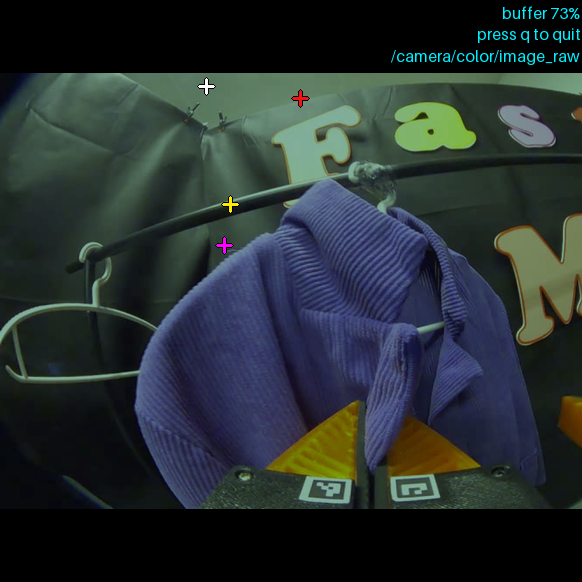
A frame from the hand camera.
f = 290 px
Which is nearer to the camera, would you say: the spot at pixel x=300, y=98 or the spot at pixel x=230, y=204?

the spot at pixel x=230, y=204

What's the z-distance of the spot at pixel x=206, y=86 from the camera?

153.3 cm

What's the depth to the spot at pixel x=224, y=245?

68.9 cm

